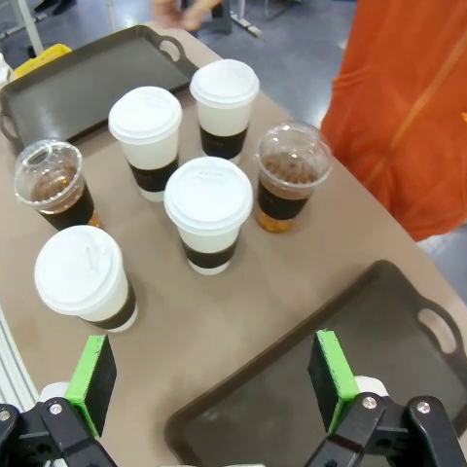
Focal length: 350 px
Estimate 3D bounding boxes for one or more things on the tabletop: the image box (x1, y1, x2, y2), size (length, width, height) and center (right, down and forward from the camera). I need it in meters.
1. white paper cup: [34, 226, 137, 332]; [0.087, 0.082, 0.169]; [-0.152, 0.068, 0.378] m
2. white paper cup: [164, 157, 253, 275]; [0.086, 0.080, 0.169]; [-0.030, -0.002, 0.422] m
3. clear plastic cup: [255, 123, 332, 233]; [0.083, 0.069, 0.176]; [0.066, -0.057, 0.452] m

